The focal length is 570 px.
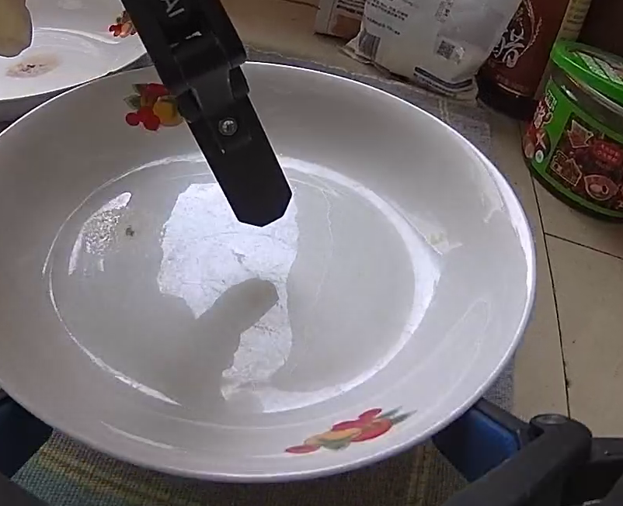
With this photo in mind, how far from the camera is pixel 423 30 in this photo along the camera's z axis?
1.223 ft

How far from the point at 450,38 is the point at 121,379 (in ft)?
1.064

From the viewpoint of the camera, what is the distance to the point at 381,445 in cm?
10.6

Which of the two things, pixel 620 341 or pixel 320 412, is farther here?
pixel 620 341

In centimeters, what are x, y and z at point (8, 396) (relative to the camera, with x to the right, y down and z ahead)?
(-5.9, 2.9, 10.0)

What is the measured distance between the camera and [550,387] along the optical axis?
0.743 ft

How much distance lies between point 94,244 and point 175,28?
7.3 centimetres

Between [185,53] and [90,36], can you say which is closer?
[185,53]

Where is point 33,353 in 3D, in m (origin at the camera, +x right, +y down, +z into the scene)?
(-0.064, 0.024, 0.121)

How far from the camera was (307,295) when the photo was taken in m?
0.161

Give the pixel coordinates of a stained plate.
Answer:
(16, 62)

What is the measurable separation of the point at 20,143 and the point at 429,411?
144mm

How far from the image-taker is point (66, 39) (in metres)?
0.350

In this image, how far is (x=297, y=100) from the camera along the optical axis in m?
0.213

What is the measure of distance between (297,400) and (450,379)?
3.7 cm

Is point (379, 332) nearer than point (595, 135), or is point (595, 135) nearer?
point (379, 332)

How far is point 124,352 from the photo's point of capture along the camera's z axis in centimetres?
13.9

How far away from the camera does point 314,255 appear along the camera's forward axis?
0.562ft
